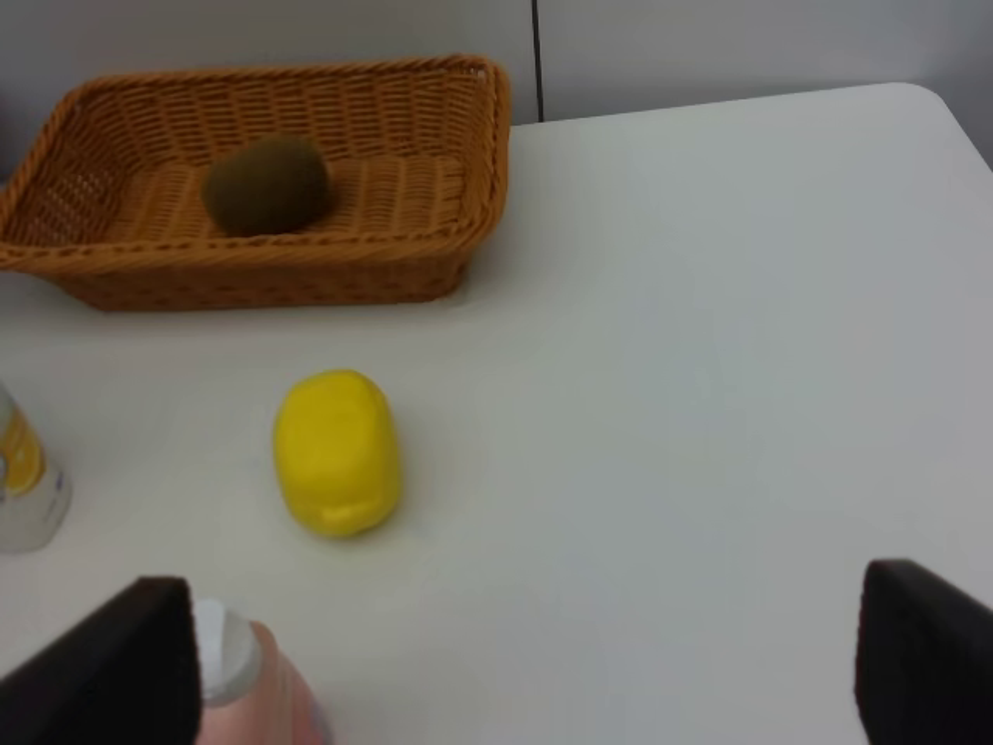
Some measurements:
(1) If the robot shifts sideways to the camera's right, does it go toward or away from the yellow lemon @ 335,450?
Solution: Away from.
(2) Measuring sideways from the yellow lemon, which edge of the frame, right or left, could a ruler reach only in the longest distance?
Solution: Right.
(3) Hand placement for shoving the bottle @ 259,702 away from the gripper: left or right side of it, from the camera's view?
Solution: Right.
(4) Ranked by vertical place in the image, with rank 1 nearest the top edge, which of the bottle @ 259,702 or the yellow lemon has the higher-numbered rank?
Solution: The bottle.
